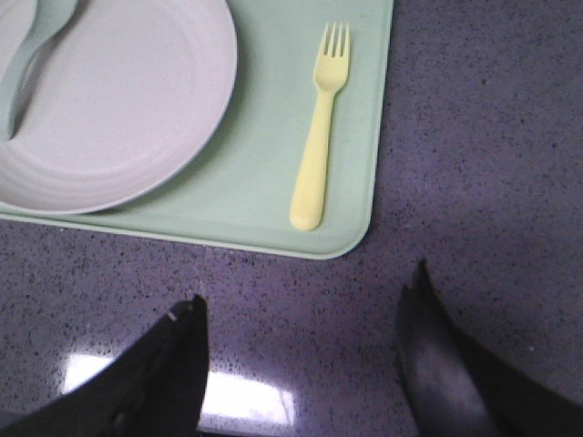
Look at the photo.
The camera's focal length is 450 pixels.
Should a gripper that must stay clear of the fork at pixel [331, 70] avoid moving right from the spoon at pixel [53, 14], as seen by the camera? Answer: Yes
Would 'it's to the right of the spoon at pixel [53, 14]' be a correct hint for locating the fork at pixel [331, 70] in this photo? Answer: Yes
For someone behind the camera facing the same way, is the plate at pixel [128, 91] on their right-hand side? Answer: No
